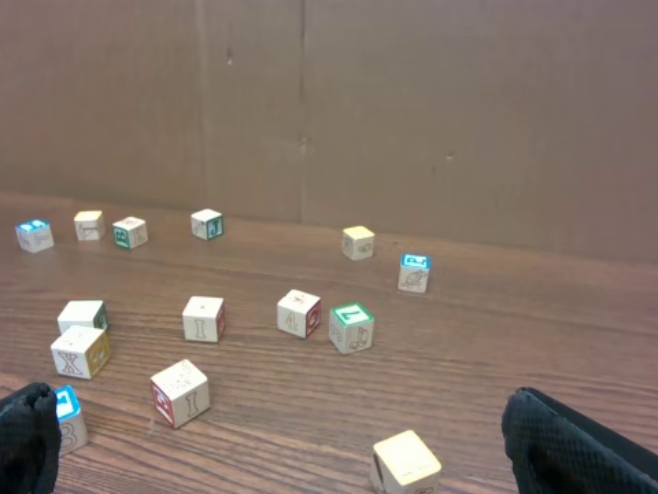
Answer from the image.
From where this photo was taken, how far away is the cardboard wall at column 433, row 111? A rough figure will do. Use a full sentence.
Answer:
From where the picture was taken, the cardboard wall at column 433, row 111 is about 55cm away.
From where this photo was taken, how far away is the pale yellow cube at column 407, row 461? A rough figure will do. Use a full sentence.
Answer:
From where the picture was taken, the pale yellow cube at column 407, row 461 is about 26cm away.
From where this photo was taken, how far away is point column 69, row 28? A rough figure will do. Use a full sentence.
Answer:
From where the picture was taken, point column 69, row 28 is about 60cm away.
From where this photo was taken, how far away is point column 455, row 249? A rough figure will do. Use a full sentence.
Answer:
From where the picture was taken, point column 455, row 249 is about 59cm away.
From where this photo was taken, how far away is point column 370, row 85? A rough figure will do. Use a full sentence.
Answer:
From where the picture was taken, point column 370, row 85 is about 55cm away.
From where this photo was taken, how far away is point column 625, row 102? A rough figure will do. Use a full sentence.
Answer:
From where the picture was taken, point column 625, row 102 is about 51cm away.
